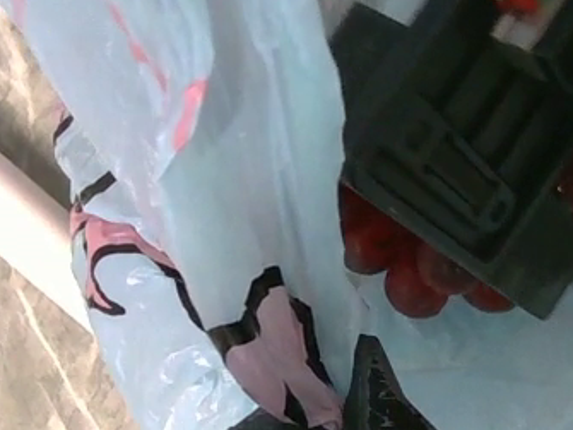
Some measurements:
The z-distance from the camera to the spot at pixel (365, 377) is 4.5 inches.
The range from the camera to the spot at pixel (21, 201) is 10.0 inches.
The spot at pixel (392, 328) sits 9.6 inches from the camera.
As the crow flies, the spot at pixel (402, 420) to the spot at pixel (479, 381) is 6.5 inches.
